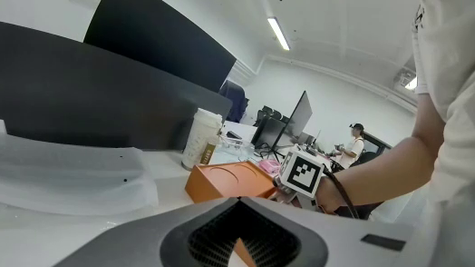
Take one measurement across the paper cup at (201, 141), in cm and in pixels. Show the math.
Actual span ≈ 7.9 cm
Edge pixels: (188, 137), (213, 145)
Span in the image = √((213 - 188)² + (145 - 137)²) = 26 px
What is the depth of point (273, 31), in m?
3.607
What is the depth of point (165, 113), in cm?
39.0
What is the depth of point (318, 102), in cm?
358.7
